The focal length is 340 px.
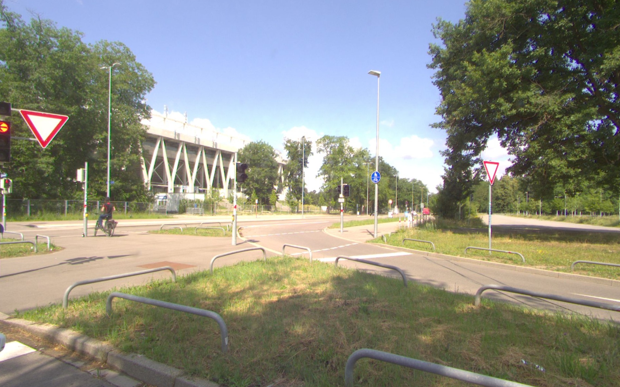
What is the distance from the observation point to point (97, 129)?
42532 millimetres

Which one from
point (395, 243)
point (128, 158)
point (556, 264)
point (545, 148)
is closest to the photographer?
point (556, 264)

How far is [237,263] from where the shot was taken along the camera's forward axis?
8.53 m

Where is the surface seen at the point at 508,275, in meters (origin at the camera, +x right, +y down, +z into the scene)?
(4.87, 1.94, 8.32)

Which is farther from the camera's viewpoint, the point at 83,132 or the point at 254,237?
the point at 83,132

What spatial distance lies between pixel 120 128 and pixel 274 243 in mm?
38372

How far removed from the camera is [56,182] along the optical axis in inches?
1531

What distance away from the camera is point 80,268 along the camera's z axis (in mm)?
7791

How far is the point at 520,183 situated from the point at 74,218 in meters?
43.4

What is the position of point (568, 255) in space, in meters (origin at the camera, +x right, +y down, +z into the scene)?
(8.46, 1.97, 11.13)

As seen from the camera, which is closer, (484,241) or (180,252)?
(180,252)

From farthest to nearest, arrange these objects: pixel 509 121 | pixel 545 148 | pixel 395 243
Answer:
pixel 509 121, pixel 545 148, pixel 395 243

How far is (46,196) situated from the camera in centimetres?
3675

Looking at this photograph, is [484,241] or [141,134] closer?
[484,241]

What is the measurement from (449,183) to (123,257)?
29510 mm

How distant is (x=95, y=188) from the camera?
4228cm

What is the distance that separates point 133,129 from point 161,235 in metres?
35.6

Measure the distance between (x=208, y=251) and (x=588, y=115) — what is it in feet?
51.2

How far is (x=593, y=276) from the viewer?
26.1 feet

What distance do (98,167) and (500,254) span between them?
1793 inches

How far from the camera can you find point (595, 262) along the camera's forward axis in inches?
372

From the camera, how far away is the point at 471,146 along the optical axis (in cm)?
1761

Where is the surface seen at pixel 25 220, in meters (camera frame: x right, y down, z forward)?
(-26.53, 2.45, 30.96)
